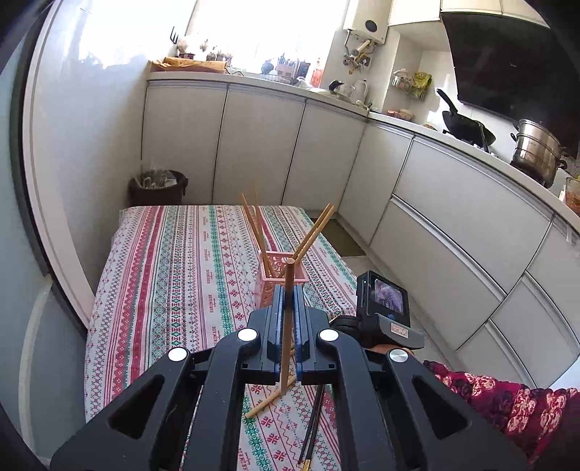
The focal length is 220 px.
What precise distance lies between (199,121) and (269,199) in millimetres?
597

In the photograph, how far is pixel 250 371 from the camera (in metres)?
0.063

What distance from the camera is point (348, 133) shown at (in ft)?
3.850

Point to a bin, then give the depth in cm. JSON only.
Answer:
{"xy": [158, 193], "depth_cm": 77.6}

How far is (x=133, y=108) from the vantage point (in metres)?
0.630

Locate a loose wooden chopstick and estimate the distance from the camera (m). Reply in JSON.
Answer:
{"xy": [268, 399], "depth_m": 0.264}

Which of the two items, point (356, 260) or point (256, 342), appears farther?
point (356, 260)

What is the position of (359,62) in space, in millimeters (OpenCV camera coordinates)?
(566, -1418, 1344)

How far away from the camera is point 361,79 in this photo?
4.611 ft

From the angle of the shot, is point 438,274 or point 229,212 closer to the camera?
point 229,212

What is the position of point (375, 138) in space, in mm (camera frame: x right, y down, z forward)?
(482, -553, 1105)

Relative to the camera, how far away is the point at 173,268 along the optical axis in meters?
0.434

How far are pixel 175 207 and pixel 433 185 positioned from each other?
0.987 meters

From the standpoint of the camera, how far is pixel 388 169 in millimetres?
1041

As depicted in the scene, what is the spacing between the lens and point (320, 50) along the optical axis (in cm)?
130.6

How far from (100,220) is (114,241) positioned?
0.622 feet

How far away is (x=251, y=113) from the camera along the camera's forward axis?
3.148ft

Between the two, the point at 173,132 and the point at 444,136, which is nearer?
the point at 444,136

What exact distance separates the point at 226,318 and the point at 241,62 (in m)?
1.669

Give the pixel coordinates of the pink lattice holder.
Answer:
(270,286)
